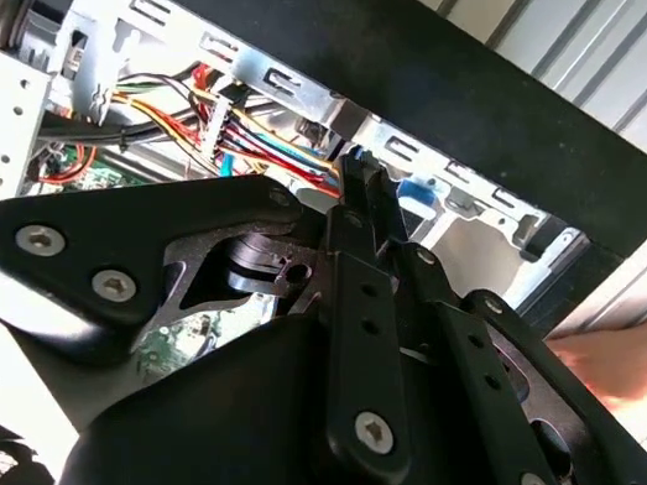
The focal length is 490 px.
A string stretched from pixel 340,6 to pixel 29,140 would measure 11.5 cm.
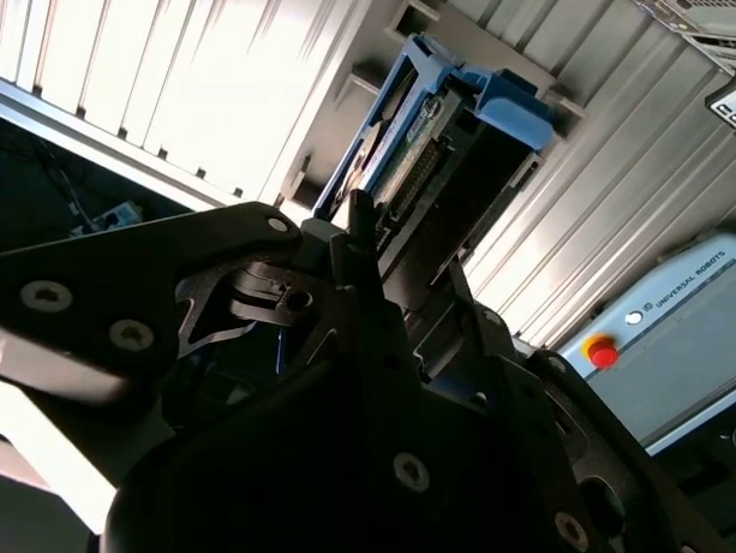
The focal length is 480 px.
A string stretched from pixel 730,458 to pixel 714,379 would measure 177.4 cm.
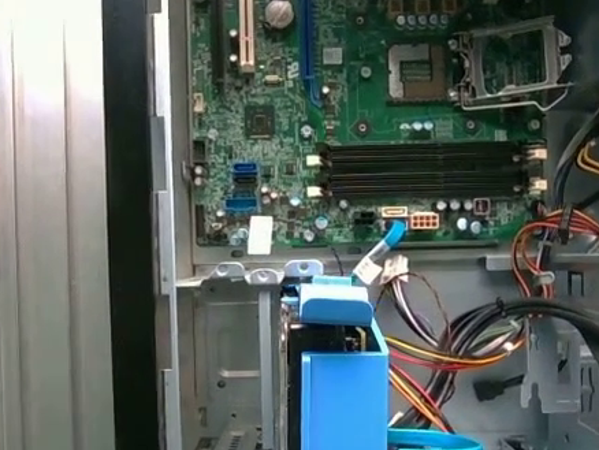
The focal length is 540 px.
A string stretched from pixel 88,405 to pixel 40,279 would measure 10.1 cm.
